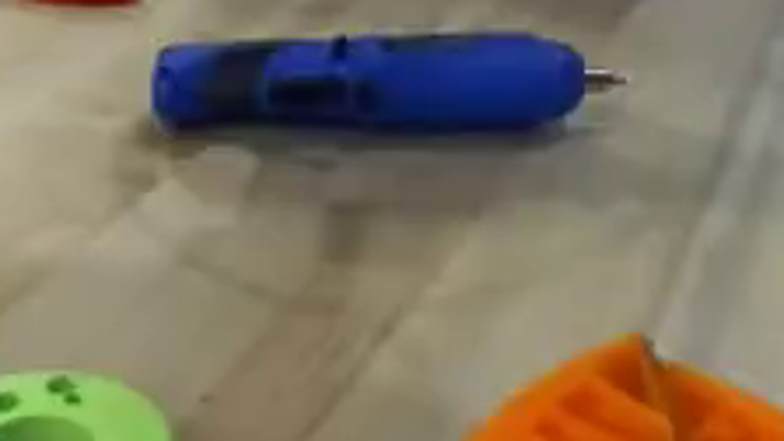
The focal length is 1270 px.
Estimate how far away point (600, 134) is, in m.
0.623
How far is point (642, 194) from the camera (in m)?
0.579
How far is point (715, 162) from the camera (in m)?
0.604
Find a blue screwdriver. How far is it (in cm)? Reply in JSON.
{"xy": [404, 85], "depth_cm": 59.0}
